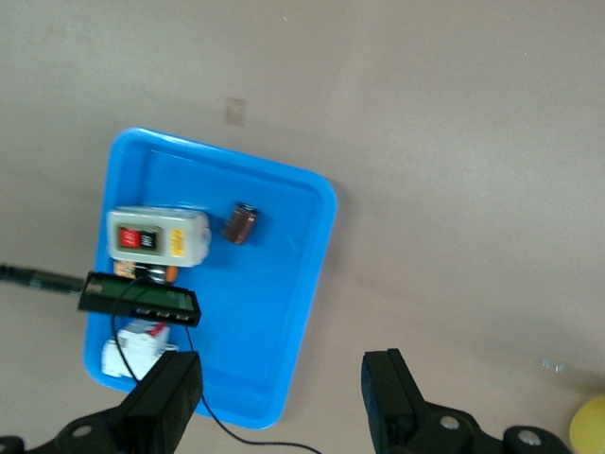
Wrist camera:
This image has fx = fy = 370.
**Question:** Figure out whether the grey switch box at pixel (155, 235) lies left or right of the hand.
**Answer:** left

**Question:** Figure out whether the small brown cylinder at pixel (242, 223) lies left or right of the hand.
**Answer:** left

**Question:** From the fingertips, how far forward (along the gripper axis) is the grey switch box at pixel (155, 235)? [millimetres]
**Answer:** 236

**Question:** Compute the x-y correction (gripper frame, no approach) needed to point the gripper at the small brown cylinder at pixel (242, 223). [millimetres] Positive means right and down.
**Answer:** -61, -48

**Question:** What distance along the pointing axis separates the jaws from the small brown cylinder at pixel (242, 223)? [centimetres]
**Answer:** 25.5

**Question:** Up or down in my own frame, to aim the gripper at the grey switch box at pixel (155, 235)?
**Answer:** up

